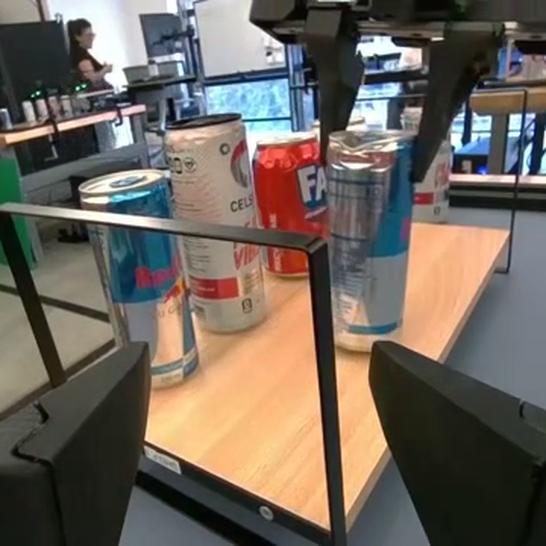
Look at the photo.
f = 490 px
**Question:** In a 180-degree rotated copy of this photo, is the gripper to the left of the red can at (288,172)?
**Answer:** no

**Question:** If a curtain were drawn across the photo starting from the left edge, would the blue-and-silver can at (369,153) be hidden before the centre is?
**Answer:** no

